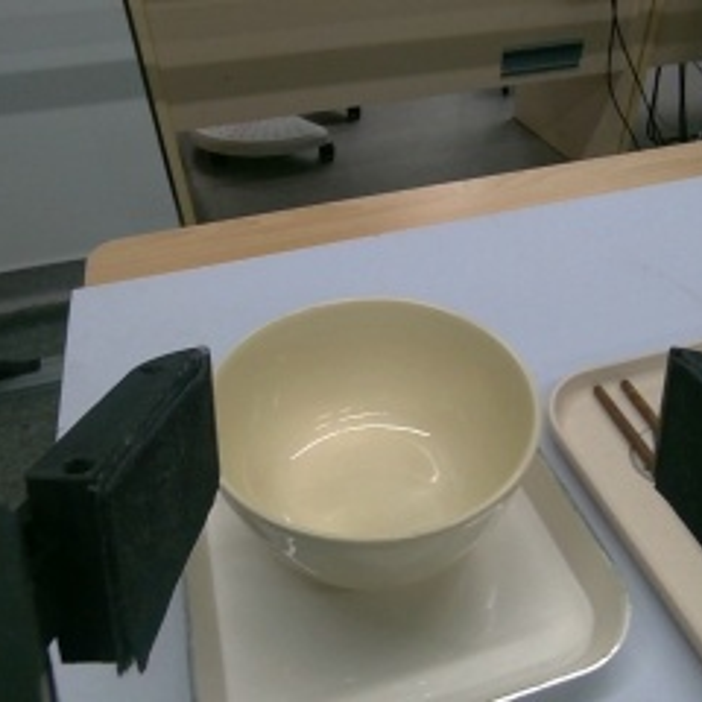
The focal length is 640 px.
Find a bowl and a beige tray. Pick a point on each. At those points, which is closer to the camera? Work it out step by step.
Bowl: at (378, 408), depth ≈ 28.4 cm
Beige tray: at (507, 627), depth ≈ 22.6 cm
Comparison: 22.6 < 28.4
Closer: beige tray
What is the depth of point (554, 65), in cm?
150.3
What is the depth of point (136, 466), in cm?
7.2
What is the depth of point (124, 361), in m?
0.343
